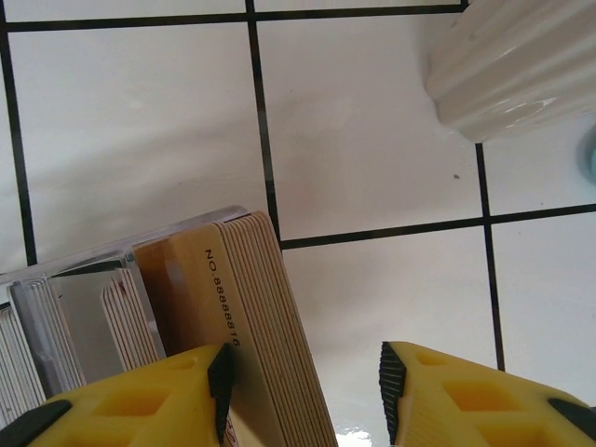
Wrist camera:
[request] Check: point (x=437, y=146) nearer than 12 cm to camera?
A. Yes
B. No
[reply] B
[request] In terms of distance from the camera, does point (x=570, y=271) exceed point (x=91, y=65)?
A. Yes
B. No
[reply] A
[request] the depth at point (x=147, y=78)?
A. 7.0 cm
B. 3.2 cm
C. 33.3 cm
D. 15.3 cm
[reply] D
[request] camera to point (x=480, y=349) distance pls
A. 17.3 cm
B. 11.2 cm
[reply] A
[request] Camera-to-point (x=44, y=305) range?
A. 7.1 cm
B. 14.7 cm
[reply] B
[request] Estimate the true distance between point (x=570, y=271) and point (x=480, y=349).
A. 49.8 cm
B. 12.2 cm
C. 6.0 cm
D. 24.6 cm
[reply] C
